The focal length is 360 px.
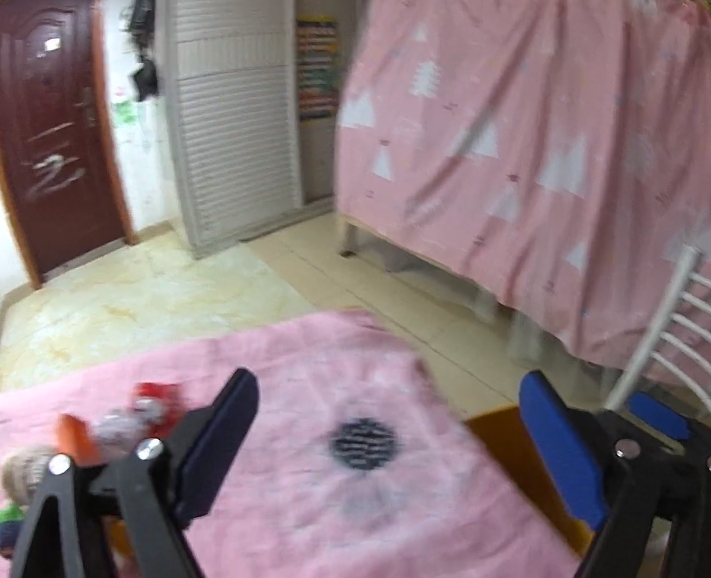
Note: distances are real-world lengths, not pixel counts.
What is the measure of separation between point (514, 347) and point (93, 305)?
2.125 m

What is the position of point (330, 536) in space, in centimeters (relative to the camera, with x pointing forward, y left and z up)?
(20.1, 2.1, -16.6)

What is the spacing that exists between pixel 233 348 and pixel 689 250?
60.4cm

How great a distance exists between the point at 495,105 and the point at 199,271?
1.682 m

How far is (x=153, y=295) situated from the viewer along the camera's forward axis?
172.2 cm

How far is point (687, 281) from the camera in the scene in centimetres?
35.5

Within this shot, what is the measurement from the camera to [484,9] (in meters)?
0.975

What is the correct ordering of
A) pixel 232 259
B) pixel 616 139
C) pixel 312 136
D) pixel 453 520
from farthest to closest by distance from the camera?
pixel 312 136 → pixel 232 259 → pixel 616 139 → pixel 453 520

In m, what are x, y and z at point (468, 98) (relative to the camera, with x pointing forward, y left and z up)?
(1.151, -0.404, 0.706)

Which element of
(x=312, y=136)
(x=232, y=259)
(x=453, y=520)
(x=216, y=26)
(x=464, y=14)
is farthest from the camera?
(x=312, y=136)

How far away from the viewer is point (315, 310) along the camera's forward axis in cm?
161.6

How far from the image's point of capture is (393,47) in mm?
1297

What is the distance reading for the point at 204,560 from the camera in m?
0.178

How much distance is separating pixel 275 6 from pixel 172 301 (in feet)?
5.550

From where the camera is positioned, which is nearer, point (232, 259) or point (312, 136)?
point (232, 259)

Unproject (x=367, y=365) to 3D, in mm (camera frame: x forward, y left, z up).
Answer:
(329, -10, -71)

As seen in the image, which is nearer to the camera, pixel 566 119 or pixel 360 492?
pixel 360 492

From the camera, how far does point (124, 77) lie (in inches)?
64.09

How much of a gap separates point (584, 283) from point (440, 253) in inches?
23.63

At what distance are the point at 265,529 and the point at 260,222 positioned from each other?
84.29 inches

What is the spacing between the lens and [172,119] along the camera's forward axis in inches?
60.22

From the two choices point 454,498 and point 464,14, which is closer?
point 454,498

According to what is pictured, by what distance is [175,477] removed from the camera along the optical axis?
6.5cm
